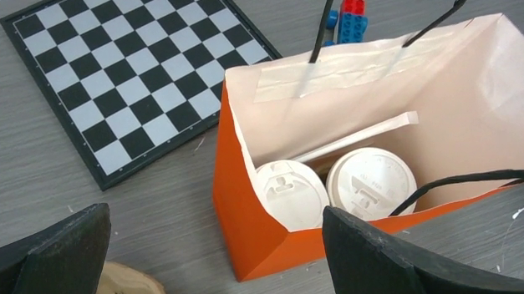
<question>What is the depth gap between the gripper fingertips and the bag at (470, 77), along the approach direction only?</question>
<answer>15.9cm.</answer>
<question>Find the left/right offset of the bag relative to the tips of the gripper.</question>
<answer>Right by 20.2cm.</answer>
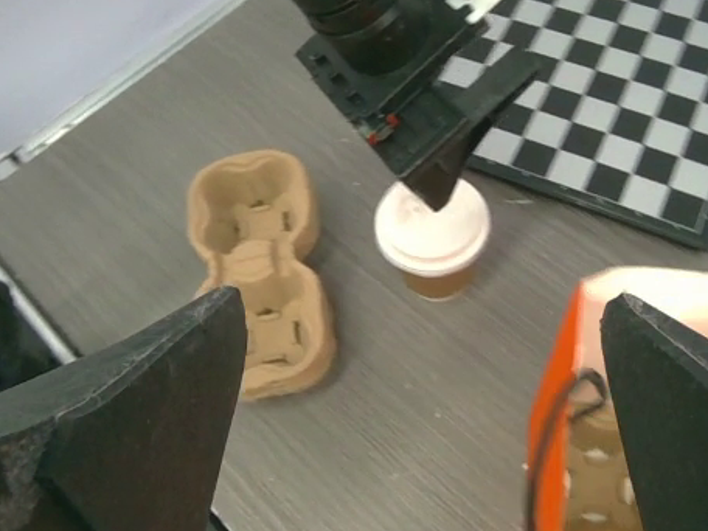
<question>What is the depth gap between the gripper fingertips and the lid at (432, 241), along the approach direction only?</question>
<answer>24.1cm.</answer>
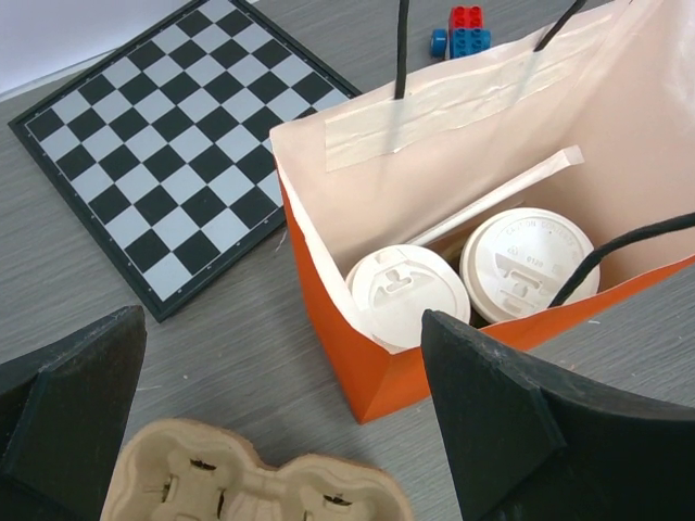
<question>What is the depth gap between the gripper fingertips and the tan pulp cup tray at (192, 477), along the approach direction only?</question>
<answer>2.5cm.</answer>
